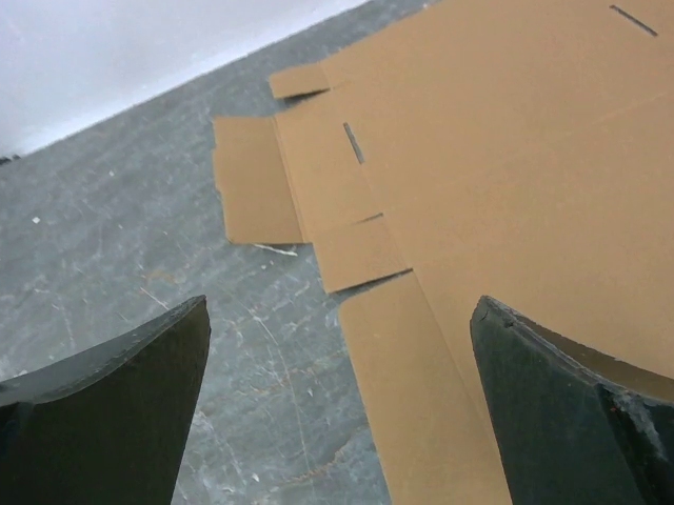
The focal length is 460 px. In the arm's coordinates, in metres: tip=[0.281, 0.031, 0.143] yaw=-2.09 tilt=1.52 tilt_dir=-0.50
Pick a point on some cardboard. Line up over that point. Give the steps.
Cardboard: pixel (531, 152)
Going straight down, the gripper lands at: (418, 419)
Gap right in the image ≈ 0.102 m
Gap up in the image ≈ 0.184 m
Image right, in the arm's axes = (cos(yaw), sin(yaw)) = (cos(-2.09), sin(-2.09)) = (-0.496, -0.868)
Image up, in the arm's axes = (-sin(yaw), cos(yaw)) = (0.868, -0.496)
Move = gap right × image right + gap up × image up = 0.102 × (-0.496, -0.868) + 0.184 × (0.868, -0.496) = (0.109, -0.180) m
Goal = tip + move = (0.281, 0.031) + (0.109, -0.180) = (0.390, -0.149) m
Length of the move = √(0.109² + (-0.180)²) = 0.210 m
Lined up before the move (within 0.02 m)? 0.210 ≥ 0.02, so no
